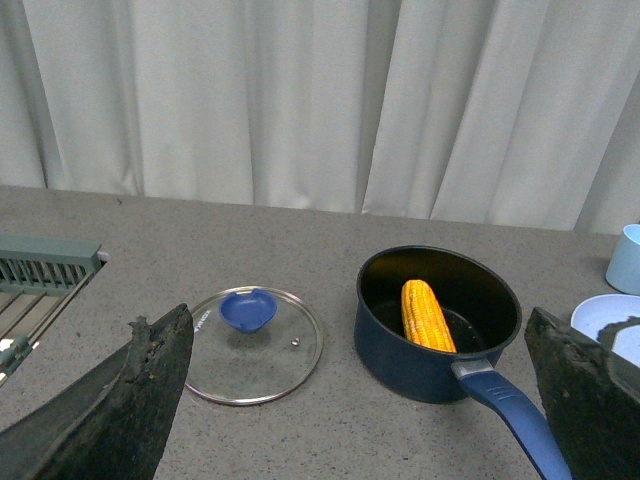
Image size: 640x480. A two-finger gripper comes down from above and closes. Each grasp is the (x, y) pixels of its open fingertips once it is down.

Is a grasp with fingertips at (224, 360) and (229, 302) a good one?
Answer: Yes

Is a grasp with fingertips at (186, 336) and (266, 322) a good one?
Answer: No

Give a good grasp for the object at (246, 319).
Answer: [[211, 329], [285, 323]]

